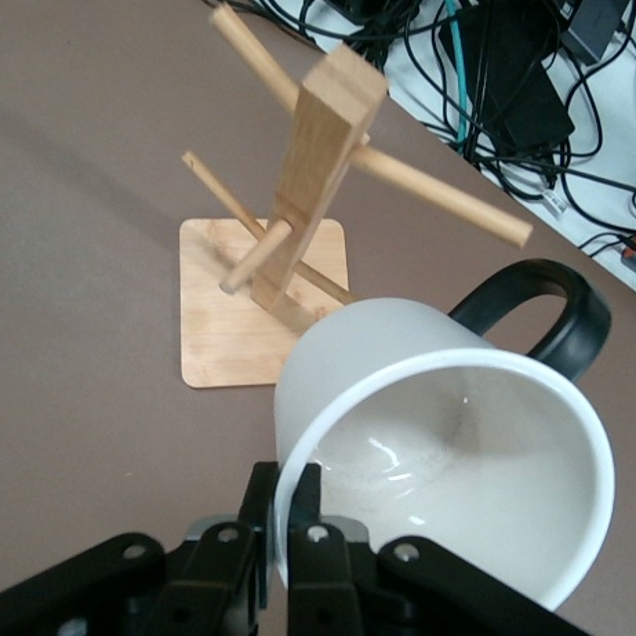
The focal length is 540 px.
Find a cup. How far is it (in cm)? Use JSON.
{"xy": [450, 439], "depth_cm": 22.4}
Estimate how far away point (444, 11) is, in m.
0.62
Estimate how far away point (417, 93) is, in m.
0.61
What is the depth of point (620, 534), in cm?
53.4
